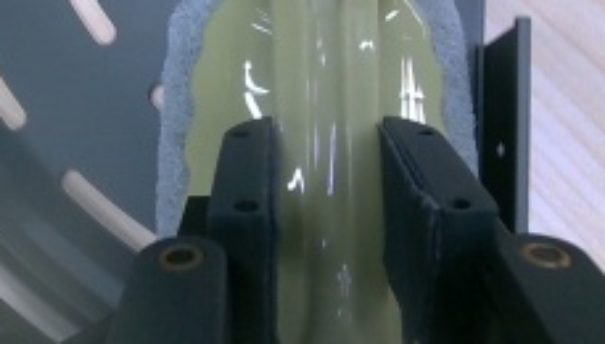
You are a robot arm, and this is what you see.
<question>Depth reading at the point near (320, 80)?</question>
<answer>Estimated at 10.1 cm.</answer>
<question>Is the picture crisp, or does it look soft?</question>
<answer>It looks rather soft and low in resolution, with fine details blurred.</answer>
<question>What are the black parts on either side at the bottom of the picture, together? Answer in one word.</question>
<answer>Gripper</answer>
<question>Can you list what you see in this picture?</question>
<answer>There are two black gripper fingers, a shiny yellow-green object between them, a fuzzy grey-blue material around it, a dark slotted surface, and a pale wood-like surface.</answer>
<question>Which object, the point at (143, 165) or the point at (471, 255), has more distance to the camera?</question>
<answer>The point at (143, 165) is further away.</answer>
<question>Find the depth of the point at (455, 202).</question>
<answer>It's roughly 7.8 cm from the lens.</answer>
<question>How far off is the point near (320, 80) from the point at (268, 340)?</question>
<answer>~4.5 cm</answer>
